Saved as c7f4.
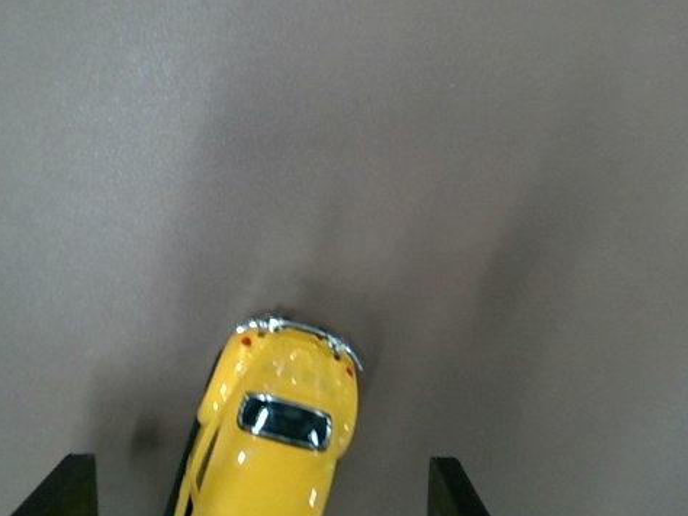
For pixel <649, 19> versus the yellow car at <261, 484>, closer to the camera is the yellow car at <261, 484>.
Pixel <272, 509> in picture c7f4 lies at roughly 13.3 cm from the camera.
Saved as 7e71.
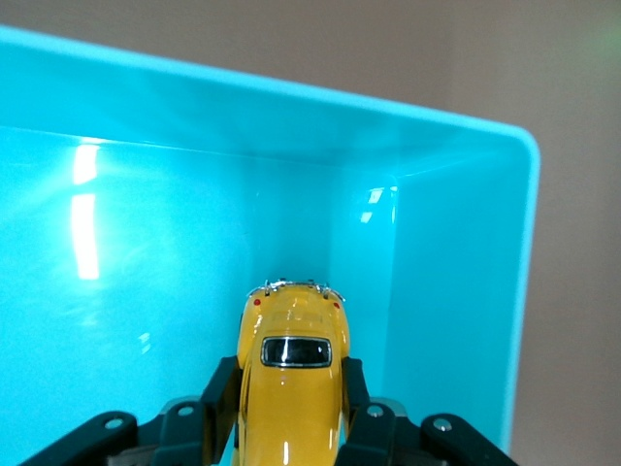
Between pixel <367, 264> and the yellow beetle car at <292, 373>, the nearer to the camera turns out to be the yellow beetle car at <292, 373>.
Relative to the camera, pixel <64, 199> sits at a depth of 17.9 cm.
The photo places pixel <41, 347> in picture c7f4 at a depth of 16.2 cm.
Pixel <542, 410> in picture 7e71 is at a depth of 28.9 cm.
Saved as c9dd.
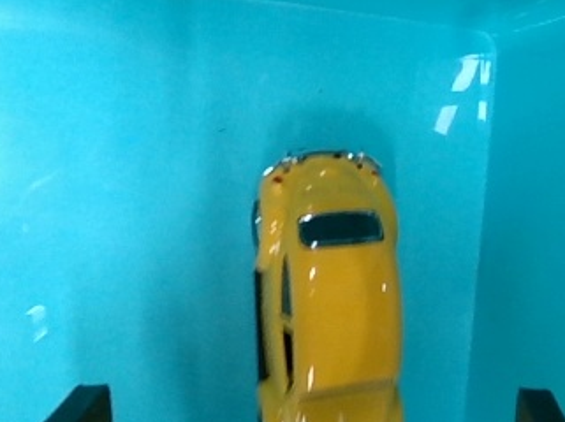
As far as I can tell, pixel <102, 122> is 20.0 cm from the camera.
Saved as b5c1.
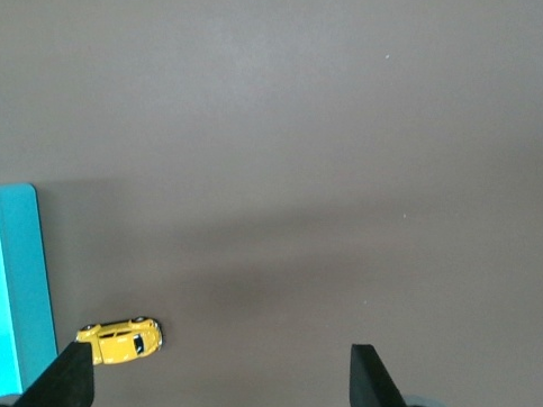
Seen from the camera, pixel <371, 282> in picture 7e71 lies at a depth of 23.2 cm.
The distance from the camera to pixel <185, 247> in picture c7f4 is 16.6 cm.
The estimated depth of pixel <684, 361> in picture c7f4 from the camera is 19.0 cm.
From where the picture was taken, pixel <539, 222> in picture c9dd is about 20.4 cm away.
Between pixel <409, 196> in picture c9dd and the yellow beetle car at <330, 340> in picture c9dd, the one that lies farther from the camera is pixel <409, 196> in picture c9dd.
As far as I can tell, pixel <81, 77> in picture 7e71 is 11.4 cm from the camera.
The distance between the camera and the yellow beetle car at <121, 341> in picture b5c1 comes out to 52.8 cm.
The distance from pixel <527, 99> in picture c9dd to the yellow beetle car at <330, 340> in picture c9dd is 9.8 cm.
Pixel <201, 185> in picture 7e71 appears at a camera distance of 19.8 cm.
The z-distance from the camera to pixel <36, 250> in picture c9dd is 20.3 cm.
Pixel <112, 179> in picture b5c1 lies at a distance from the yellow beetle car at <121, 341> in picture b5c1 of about 19.8 cm.
